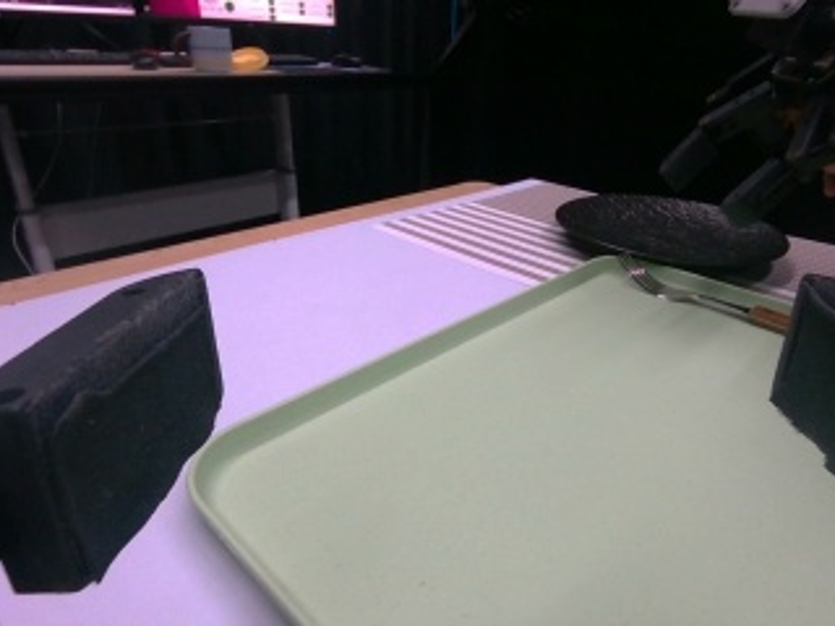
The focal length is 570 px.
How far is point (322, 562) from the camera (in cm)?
20.5
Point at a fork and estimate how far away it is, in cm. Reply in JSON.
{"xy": [763, 316], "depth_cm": 39.7}
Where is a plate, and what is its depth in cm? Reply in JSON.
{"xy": [677, 230], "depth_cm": 55.3}
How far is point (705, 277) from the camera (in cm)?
46.5
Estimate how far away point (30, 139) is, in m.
1.445
